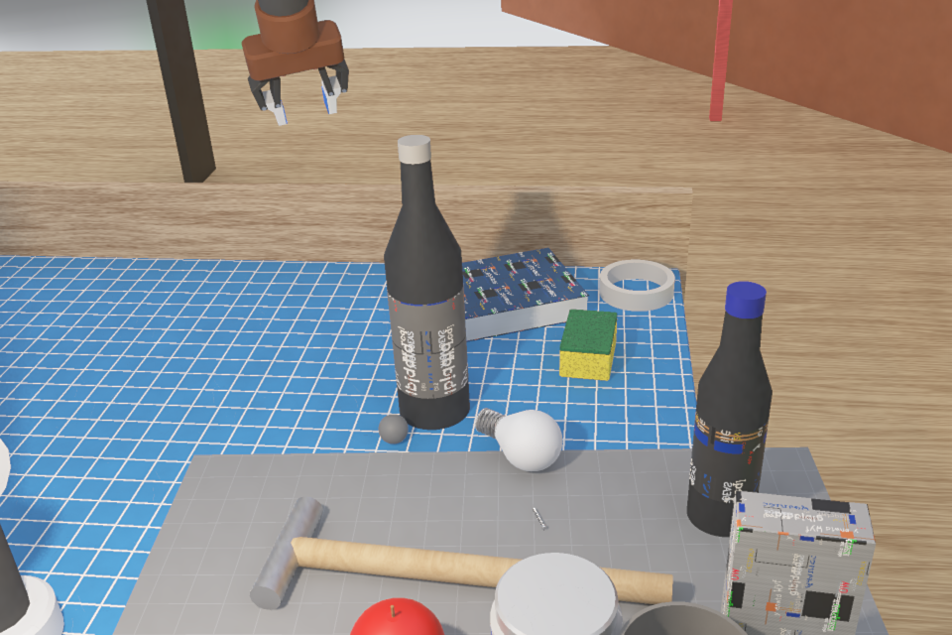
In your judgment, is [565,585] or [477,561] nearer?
[565,585]

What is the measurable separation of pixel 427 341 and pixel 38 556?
0.402 m

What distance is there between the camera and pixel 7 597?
2.383 feet

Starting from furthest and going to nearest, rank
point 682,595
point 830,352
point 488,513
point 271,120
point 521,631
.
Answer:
point 271,120 → point 830,352 → point 488,513 → point 682,595 → point 521,631

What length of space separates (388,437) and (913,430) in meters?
1.601

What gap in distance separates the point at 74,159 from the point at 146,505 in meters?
3.355

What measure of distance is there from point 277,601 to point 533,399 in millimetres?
365

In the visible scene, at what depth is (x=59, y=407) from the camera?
1.052m

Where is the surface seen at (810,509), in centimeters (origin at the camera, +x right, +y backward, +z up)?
(21.4, -61.0, -12.3)

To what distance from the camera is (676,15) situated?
454.6 cm

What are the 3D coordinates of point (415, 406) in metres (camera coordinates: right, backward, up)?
(-0.063, -0.978, -0.091)

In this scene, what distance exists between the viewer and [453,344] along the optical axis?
0.948 meters

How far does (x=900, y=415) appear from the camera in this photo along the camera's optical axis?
2186 millimetres

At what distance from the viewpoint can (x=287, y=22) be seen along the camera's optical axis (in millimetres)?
937

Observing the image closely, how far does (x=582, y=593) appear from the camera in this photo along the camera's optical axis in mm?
625

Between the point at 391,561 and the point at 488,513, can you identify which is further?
the point at 488,513

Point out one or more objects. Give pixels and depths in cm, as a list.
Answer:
- hammer [406, 564]: 79.5 cm

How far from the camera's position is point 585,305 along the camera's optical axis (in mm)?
1161
